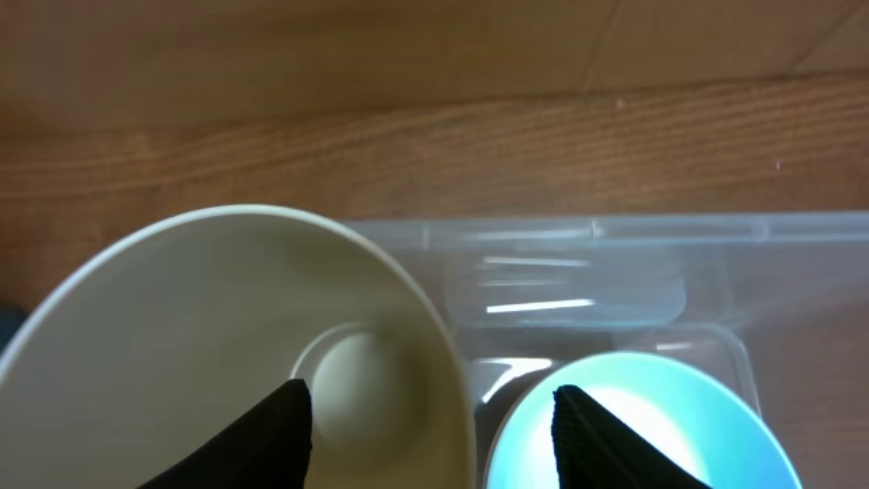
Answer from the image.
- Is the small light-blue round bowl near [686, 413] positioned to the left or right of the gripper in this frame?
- Right
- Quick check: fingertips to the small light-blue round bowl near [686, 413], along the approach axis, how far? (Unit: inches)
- About 2.8in
